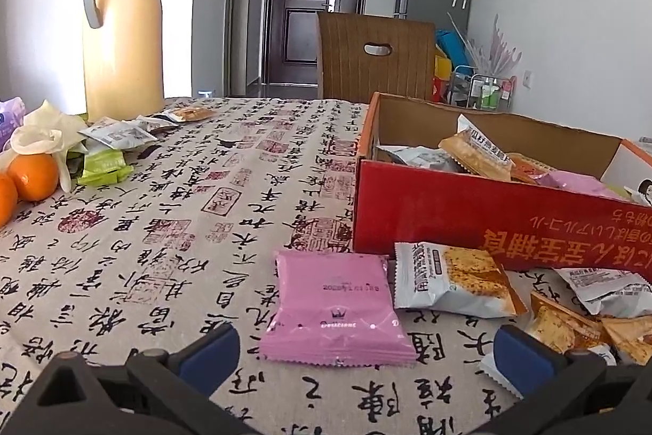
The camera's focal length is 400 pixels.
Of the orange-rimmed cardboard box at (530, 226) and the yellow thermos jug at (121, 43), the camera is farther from the yellow thermos jug.
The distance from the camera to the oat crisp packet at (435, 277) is 22.1 cm.
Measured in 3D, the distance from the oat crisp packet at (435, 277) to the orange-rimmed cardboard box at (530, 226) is 8.1 cm.
